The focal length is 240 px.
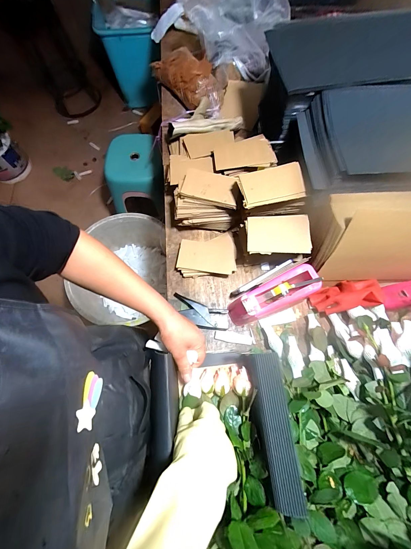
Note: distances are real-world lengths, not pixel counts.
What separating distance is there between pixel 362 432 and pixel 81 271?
0.600m

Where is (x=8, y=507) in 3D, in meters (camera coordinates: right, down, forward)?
(-0.130, 0.152, 0.160)

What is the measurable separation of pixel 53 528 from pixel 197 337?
0.951 ft

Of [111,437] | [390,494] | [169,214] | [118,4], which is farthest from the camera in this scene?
[118,4]

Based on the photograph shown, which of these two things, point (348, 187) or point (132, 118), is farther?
point (132, 118)

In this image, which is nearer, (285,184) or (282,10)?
(285,184)

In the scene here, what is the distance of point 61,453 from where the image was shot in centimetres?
19.5

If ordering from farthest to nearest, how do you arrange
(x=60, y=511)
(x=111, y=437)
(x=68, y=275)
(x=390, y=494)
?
(x=390, y=494)
(x=68, y=275)
(x=111, y=437)
(x=60, y=511)

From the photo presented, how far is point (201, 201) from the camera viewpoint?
592 mm

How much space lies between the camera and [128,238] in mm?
1360

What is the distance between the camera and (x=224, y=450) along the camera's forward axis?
1.223 ft

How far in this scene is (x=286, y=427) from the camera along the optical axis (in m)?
0.383

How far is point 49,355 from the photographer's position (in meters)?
0.210

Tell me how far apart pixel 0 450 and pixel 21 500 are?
0.127 ft

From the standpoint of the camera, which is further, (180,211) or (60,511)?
(180,211)

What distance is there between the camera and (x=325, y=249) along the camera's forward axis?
534 millimetres

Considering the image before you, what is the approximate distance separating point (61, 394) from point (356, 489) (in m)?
0.566

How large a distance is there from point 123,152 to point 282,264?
980mm

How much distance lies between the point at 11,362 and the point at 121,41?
2.131m

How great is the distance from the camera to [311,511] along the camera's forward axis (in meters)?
0.452

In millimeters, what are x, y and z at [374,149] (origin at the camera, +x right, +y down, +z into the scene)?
(442, -330, 639)

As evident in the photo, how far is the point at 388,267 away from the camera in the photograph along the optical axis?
1.947 feet

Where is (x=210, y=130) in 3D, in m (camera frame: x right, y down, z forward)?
(0.015, -0.432, 0.702)
